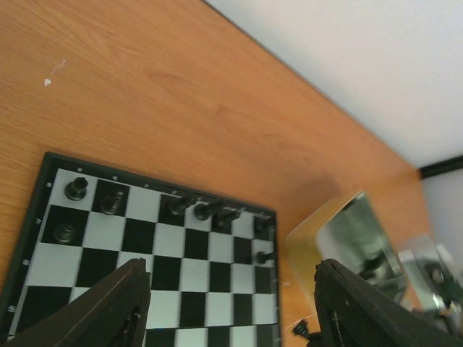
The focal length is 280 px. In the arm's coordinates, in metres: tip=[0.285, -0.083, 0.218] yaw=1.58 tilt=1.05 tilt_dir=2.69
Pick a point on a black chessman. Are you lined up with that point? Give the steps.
Black chessman: pixel (76, 189)
Where the gripper would land if lowered straight down: (88, 296)
Gap right in the image: about -0.034 m
Gap up in the image: about 0.080 m
Image right, in the arm's axes = (cos(yaw), sin(yaw)) = (cos(1.58), sin(1.58)) = (-0.009, 1.000)
Image up, in the arm's axes = (-sin(yaw), cos(yaw)) = (-1.000, -0.009)
Move = gap right * image right + gap up * image up = -0.034 * (-0.009, 1.000) + 0.080 * (-1.000, -0.009) = (-0.080, -0.035) m
Goal = tip + move = (0.285, -0.083) + (-0.080, -0.035) = (0.205, -0.118) m
Distance to move = sqrt((-0.080)^2 + (-0.035)^2) = 0.087 m
Lined up (within 0.02 m)? 0.087 >= 0.02, so no
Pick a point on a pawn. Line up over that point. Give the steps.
Pawn: pixel (177, 206)
Where the gripper would land if lowered straight down: (88, 296)
Gap right in the image: about 0.061 m
Gap up in the image: about 0.087 m
Image right, in the arm's axes = (cos(yaw), sin(yaw)) = (cos(1.58), sin(1.58)) = (-0.009, 1.000)
Image up, in the arm's axes = (-sin(yaw), cos(yaw)) = (-1.000, -0.009)
Move = gap right * image right + gap up * image up = 0.061 * (-0.009, 1.000) + 0.087 * (-1.000, -0.009) = (-0.088, 0.060) m
Goal = tip + move = (0.285, -0.083) + (-0.088, 0.060) = (0.197, -0.023) m
Distance to move = sqrt((-0.088)^2 + 0.060^2) = 0.107 m
Lined up already (within 0.02 m)? 0.107 >= 0.02, so no
